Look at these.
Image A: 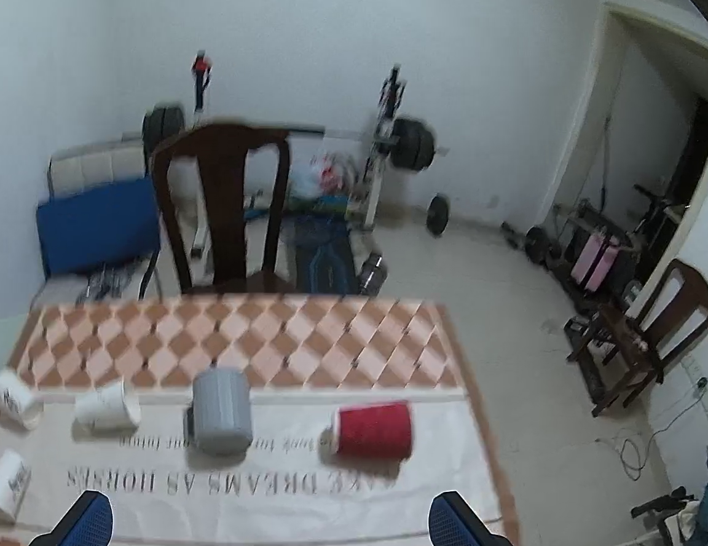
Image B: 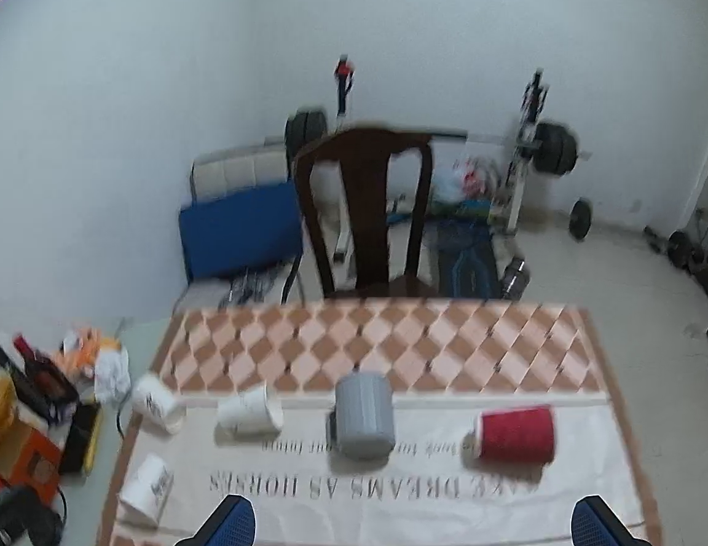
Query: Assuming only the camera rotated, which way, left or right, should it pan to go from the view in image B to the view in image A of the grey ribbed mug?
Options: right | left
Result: right
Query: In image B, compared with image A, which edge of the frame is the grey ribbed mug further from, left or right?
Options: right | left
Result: left
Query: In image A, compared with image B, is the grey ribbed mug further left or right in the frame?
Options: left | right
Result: left
